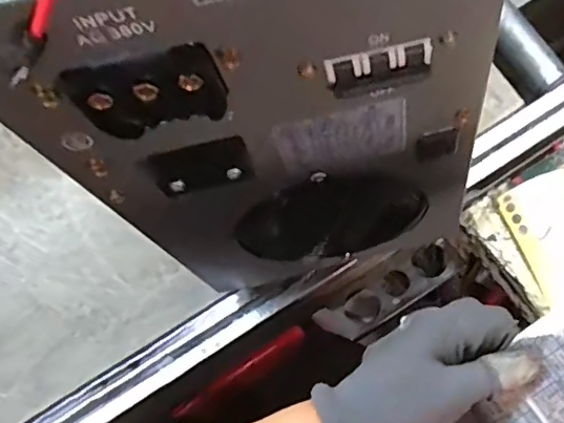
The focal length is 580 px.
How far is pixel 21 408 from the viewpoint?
0.608 m

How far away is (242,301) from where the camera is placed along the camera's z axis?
60.0 centimetres

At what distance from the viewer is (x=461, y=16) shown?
0.278m

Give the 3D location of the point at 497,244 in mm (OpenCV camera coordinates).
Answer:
(210, 30, 542)

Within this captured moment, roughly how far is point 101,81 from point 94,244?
0.397 metres

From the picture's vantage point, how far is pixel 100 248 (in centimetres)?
65.0

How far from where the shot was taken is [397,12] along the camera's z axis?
0.272 metres

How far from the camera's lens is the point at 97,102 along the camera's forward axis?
0.281 metres

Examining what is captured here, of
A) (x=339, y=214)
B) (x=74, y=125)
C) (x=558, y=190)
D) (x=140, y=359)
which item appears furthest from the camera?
(x=140, y=359)

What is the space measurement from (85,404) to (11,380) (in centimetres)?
7.4

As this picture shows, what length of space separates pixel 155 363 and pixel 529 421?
393 mm

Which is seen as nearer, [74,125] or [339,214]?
[74,125]

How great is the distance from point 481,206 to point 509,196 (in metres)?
0.030

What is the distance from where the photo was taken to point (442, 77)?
311 millimetres

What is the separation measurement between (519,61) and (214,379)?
1.629ft

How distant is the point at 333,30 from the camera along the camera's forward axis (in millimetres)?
277

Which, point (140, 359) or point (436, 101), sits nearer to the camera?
point (436, 101)

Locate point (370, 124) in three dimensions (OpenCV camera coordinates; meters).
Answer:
(0.053, -0.049, 0.346)

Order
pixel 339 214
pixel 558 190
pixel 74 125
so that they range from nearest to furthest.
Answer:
pixel 74 125, pixel 339 214, pixel 558 190

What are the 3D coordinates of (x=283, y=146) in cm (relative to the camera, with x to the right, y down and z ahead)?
(0.5, -3.5, 35.2)

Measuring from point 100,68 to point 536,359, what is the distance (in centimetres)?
25.1

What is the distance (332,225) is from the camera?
0.457m

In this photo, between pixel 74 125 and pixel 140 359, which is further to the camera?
pixel 140 359
